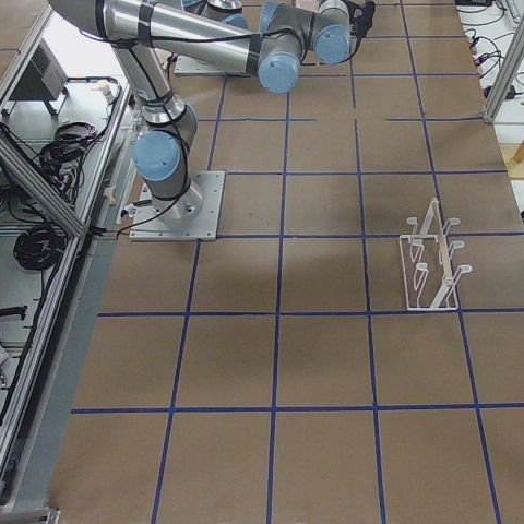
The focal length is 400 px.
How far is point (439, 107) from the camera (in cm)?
145.0
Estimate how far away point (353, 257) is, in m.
1.147
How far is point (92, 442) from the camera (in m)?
0.912
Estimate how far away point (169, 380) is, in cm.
97.9
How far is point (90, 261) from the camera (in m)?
2.067
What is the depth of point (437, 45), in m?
1.629
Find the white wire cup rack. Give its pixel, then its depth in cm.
(430, 276), 110.9 cm
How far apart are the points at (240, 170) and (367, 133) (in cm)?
45.3
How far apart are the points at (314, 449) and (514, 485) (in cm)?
43.5
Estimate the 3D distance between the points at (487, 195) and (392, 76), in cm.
61.7
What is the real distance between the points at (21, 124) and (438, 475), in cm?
276.3
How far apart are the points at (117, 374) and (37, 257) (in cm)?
129.9
